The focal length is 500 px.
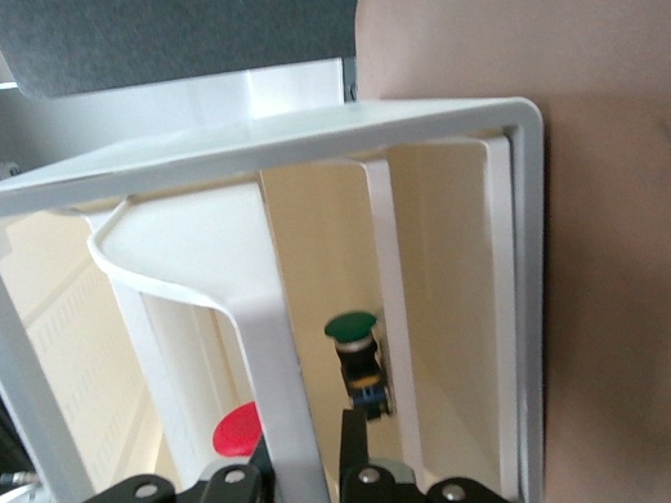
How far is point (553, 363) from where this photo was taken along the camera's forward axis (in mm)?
292

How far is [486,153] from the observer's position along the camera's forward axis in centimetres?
26.4

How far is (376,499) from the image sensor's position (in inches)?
4.23

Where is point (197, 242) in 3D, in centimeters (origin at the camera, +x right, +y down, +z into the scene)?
(-4.4, -0.3, 16.2)

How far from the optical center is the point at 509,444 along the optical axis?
32.4 centimetres

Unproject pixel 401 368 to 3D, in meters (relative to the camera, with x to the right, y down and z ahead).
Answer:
(0.039, 0.069, 0.290)

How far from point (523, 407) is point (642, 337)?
0.12 meters

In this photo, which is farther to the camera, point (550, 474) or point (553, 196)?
point (550, 474)

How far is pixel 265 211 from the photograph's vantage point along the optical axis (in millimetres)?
195

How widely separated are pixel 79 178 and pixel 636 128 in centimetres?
23.5

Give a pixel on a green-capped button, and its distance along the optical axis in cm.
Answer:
[350, 329], 35.8 cm

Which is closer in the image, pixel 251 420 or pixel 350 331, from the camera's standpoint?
pixel 251 420

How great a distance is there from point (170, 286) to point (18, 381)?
175 millimetres

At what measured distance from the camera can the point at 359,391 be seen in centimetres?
35.8

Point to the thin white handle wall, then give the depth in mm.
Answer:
(277,380), 124 mm

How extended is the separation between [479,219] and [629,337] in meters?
0.11

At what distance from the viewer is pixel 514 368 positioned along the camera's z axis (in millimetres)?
306

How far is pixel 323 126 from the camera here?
0.26 meters

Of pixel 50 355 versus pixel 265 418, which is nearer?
pixel 265 418
